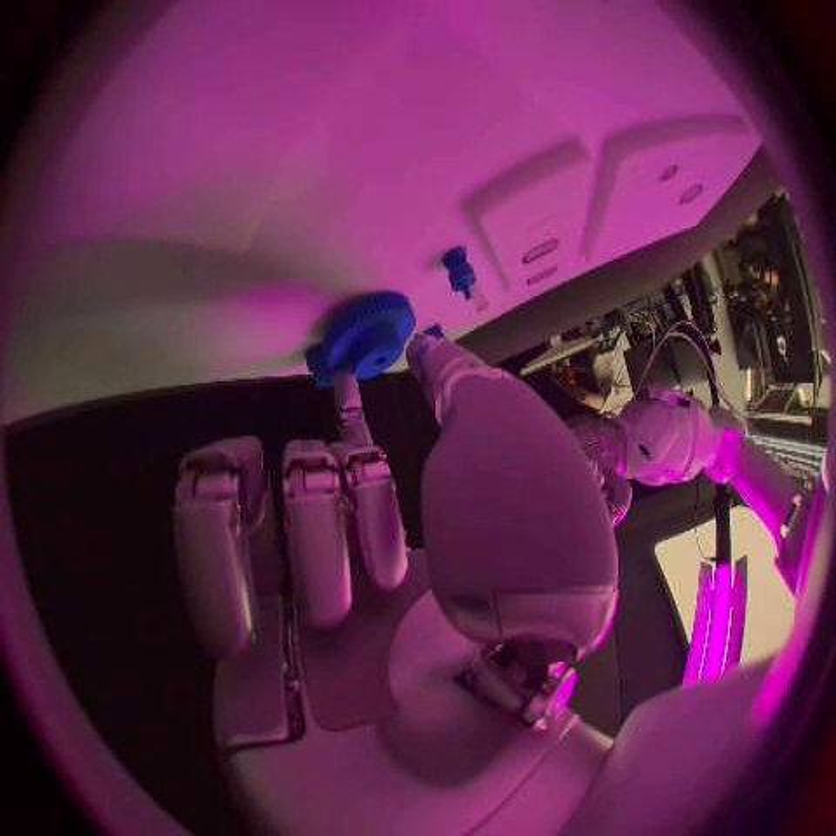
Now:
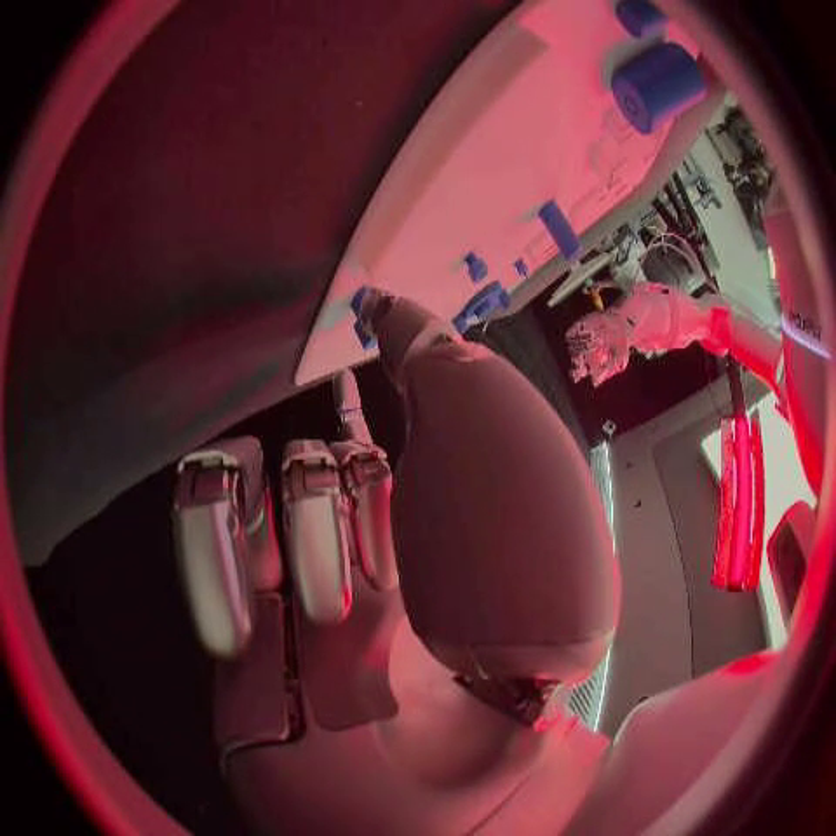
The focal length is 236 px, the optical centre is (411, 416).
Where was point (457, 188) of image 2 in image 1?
out of view
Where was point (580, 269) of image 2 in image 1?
[560, 345]
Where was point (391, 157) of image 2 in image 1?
out of view
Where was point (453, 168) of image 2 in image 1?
out of view
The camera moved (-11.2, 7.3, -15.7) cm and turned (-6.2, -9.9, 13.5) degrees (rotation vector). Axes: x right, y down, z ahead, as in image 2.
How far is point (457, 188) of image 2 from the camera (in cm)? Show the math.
Same point in image 1: out of view, so can't triangulate
Estimated depth ≈ 7.8 cm
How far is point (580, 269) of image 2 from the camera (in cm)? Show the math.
Same point in image 1: (560, 345)
Lens distortion: too large to triangulate
Estimated depth ≈ 125.1 cm
